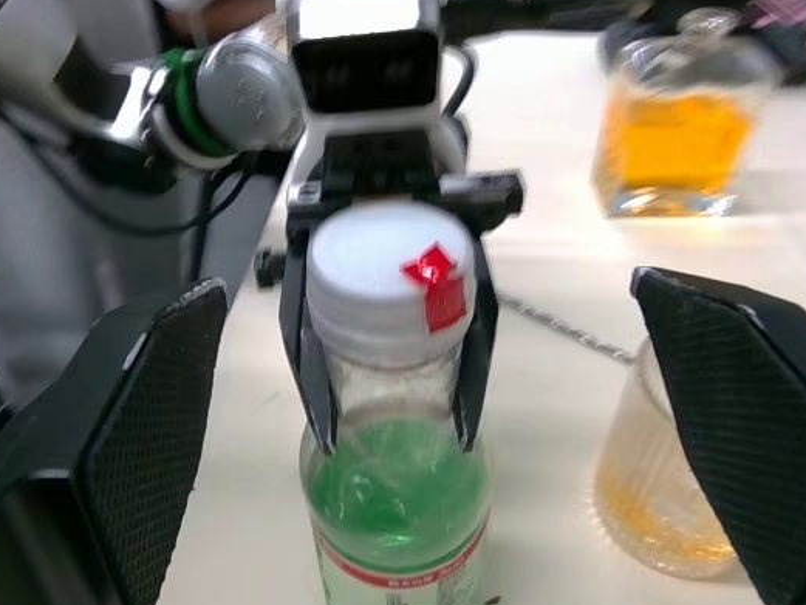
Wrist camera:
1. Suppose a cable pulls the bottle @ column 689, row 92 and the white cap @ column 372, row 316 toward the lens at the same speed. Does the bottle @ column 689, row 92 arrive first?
no
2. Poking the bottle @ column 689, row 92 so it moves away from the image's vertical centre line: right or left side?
left
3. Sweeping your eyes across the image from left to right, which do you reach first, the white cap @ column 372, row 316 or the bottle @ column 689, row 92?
the white cap
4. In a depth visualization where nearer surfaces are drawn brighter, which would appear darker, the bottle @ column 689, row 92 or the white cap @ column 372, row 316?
the bottle
